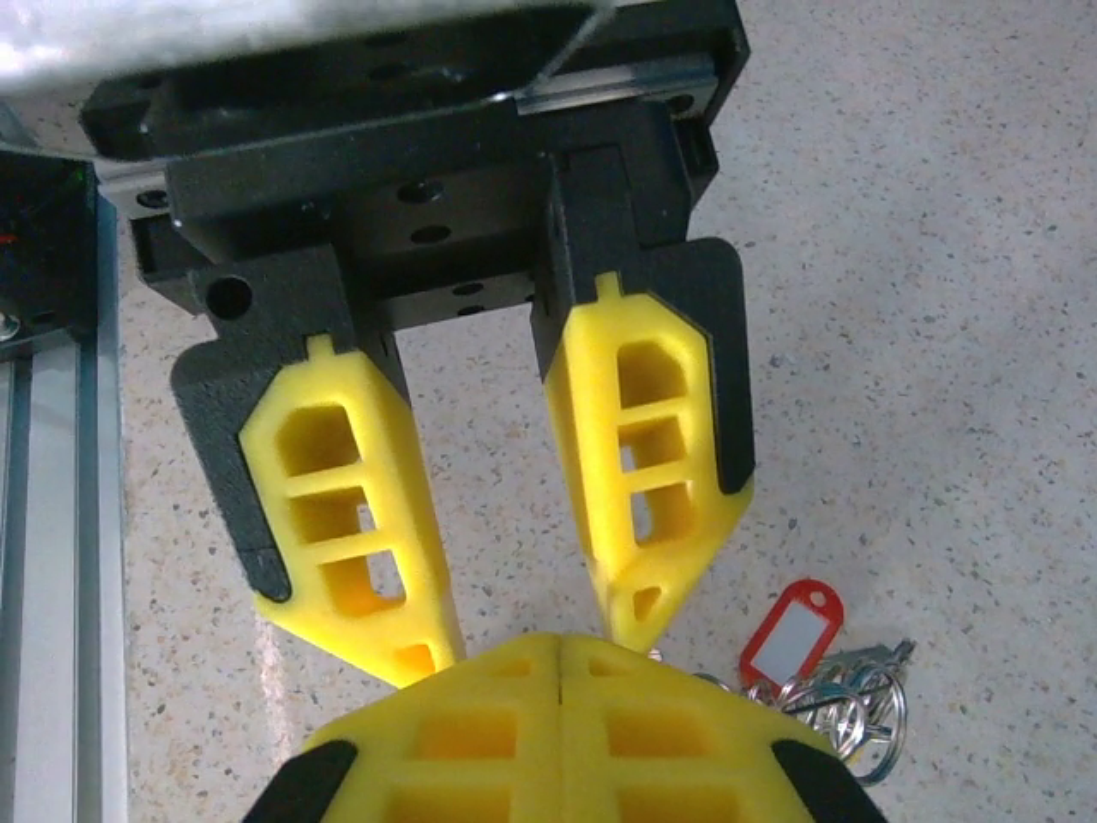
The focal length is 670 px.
Determine the length of the red tag at [801, 624]. Measure in cm.
It's 4.1 centimeters long.
I want to know how far the red tag at [801, 624] is from the camera. Measure in cm.
Roughly 24.0 centimeters.
